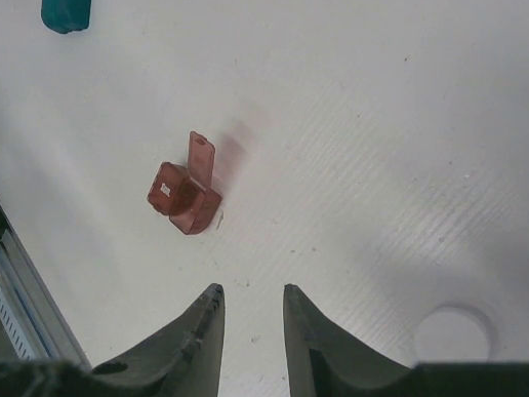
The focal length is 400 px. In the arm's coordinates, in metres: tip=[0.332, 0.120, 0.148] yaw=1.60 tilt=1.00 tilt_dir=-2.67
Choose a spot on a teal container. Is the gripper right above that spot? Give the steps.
Teal container: at (66, 13)
Where the gripper would land: (367, 270)
Error right in the image ~ -0.311 m
Error up in the image ~ 0.252 m
Image right, in the arm's axes = (cos(yaw), sin(yaw)) = (cos(1.60), sin(1.60)) = (-0.029, 1.000)
Image up, in the arm's axes = (-sin(yaw), cos(yaw)) = (-1.000, -0.029)
Move = error right * image right + error up * image up = -0.311 * (-0.029, 1.000) + 0.252 * (-1.000, -0.029) = (-0.243, -0.318) m
New position = tip + move = (0.332, 0.120) + (-0.243, -0.318) = (0.089, -0.198) m
Length of the move = sqrt((-0.243)**2 + (-0.318)**2) = 0.400 m
Lined up (within 0.02 m)? 0.400 >= 0.02, so no
